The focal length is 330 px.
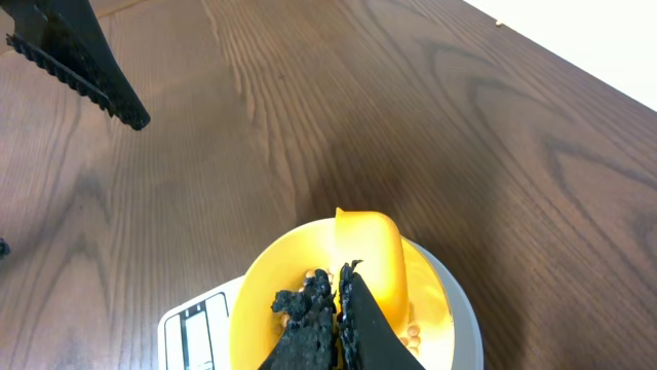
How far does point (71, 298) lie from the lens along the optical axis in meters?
0.311

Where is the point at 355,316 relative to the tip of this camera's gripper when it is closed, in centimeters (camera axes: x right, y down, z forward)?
(0.7, -0.7, -2.4)

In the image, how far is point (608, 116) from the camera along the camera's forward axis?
0.318 m

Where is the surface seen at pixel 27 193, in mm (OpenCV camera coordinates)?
(-371, 13, 410)

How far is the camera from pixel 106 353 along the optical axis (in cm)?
27.3

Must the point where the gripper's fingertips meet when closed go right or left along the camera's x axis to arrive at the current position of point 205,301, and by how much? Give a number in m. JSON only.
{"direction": "left", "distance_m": 0.094}

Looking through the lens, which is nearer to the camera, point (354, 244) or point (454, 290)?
point (354, 244)

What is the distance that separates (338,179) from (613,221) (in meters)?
0.229

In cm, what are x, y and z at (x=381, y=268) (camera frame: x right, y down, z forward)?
(2.3, 3.4, 13.3)

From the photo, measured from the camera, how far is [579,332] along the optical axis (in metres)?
0.221

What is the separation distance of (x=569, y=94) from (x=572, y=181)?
116 millimetres

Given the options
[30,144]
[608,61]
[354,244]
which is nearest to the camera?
[354,244]

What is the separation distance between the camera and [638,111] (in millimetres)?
316

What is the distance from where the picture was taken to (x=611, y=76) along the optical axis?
1.103ft

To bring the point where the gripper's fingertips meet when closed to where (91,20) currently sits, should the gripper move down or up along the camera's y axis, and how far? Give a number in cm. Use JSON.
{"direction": "up", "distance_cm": 11.0}

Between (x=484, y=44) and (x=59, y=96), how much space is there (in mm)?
647

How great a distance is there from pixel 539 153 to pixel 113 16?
81.5cm

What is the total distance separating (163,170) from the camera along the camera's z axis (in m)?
0.388

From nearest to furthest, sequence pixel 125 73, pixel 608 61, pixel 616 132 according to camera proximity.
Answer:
pixel 616 132 → pixel 608 61 → pixel 125 73

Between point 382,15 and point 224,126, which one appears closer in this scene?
point 224,126

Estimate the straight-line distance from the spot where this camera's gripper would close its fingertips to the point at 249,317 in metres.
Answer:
0.121

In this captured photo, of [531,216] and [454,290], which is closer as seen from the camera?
[454,290]

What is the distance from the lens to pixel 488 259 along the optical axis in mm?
260

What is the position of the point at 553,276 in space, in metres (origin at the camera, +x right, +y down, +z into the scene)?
(0.169, 0.069, 0.244)

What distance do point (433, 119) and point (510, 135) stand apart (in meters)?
0.076

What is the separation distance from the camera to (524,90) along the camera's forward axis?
35.8cm

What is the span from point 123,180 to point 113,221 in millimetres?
58
